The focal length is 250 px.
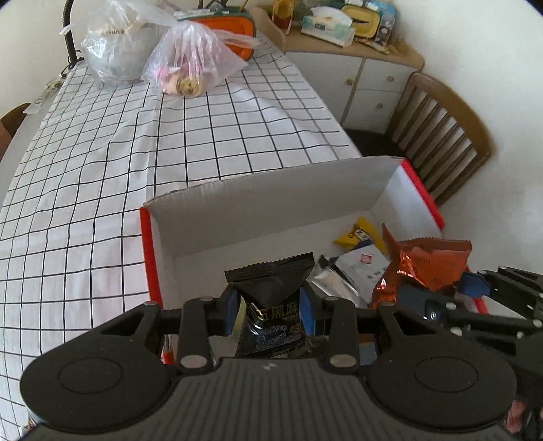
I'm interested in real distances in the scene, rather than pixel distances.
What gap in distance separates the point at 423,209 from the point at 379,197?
8.2cm

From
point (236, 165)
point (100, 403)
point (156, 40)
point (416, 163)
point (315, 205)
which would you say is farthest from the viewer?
point (416, 163)

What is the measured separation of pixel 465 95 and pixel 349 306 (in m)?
0.96

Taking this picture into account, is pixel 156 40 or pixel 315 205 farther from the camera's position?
pixel 156 40

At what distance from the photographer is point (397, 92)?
0.81m

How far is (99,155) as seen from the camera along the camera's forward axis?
352mm

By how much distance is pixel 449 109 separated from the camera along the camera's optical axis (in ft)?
2.15

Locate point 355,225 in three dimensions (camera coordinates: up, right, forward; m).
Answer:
(0.001, 0.108, 0.306)

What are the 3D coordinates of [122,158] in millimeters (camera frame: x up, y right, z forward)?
(110, -239, 355)

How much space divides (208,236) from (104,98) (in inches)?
19.13

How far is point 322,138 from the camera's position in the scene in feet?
1.37

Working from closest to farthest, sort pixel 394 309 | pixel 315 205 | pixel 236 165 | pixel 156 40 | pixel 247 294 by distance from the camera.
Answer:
pixel 394 309 → pixel 247 294 → pixel 315 205 → pixel 236 165 → pixel 156 40

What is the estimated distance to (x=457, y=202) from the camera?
76.6cm

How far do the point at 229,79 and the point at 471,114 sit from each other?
762 mm

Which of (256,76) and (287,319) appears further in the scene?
(256,76)

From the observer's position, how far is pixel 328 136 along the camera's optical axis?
42.2cm

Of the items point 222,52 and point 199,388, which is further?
point 222,52

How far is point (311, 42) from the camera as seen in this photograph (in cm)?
64.1

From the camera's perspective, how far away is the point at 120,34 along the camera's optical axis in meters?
0.37

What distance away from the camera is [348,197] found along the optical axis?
294 millimetres

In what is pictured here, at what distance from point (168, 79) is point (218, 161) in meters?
0.24

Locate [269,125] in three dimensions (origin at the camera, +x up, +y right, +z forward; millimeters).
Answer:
(178, 2, 422)

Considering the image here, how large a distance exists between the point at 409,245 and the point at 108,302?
12.35 inches
